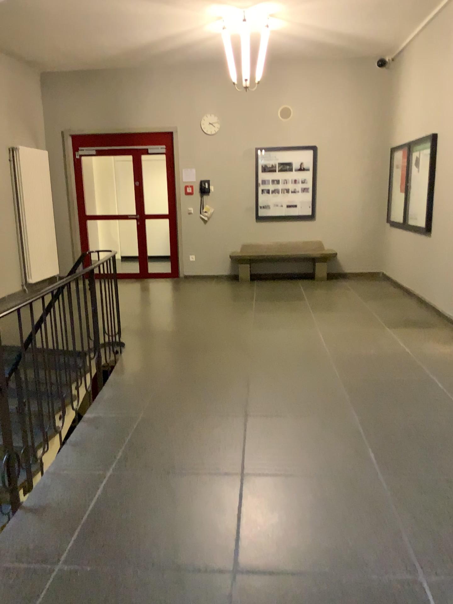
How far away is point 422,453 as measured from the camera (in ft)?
8.96

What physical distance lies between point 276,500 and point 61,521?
0.97 m

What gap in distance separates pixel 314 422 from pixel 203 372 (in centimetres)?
116

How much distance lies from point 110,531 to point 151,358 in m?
2.28

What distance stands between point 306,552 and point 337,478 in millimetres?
575

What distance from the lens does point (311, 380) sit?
384 centimetres

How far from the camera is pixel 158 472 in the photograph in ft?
8.54

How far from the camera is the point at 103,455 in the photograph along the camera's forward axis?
2.79 metres

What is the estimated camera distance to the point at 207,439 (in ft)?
9.65

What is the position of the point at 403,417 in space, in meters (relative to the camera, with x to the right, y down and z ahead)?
(1.12, 0.77, 3.16)

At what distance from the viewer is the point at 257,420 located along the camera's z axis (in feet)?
10.4

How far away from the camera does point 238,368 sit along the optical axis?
411cm

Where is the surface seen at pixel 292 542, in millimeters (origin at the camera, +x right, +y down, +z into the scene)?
(275, 1015, 2053)

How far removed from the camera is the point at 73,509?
2.30 metres

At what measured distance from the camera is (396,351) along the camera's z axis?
4.45 meters

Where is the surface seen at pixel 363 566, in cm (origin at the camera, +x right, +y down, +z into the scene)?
(53, 104, 191)

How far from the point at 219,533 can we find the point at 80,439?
1218 millimetres
